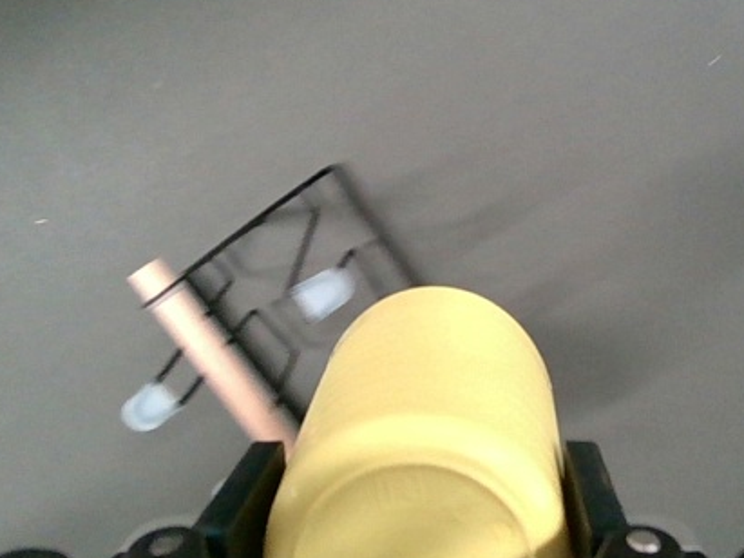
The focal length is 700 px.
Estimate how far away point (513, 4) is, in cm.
45.5
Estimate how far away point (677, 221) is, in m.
0.488
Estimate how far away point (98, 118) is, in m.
0.463
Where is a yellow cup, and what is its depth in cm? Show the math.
Pixel: (417, 537)
Opposite edges: (285, 477), (560, 477)
Apparent size = 560 - 285 = 275 px
Actual size ≈ 5.2 cm
Depth = focal length × actual size / apparent size = 700 × 5.2 / 275 = 13.2 cm
